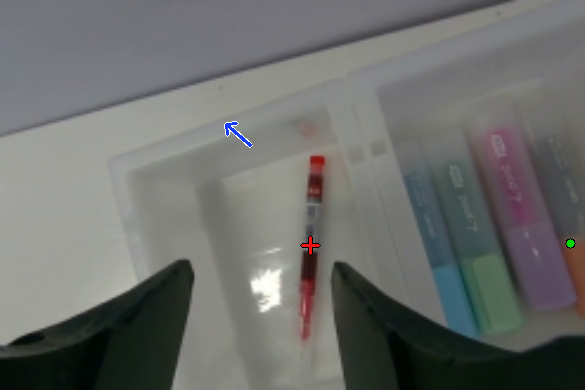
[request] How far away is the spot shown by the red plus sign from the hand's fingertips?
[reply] about 4.0 inches
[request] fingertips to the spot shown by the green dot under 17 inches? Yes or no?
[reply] yes
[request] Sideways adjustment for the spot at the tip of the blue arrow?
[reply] 0.7 inches left
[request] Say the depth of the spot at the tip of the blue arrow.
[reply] about 7.1 inches
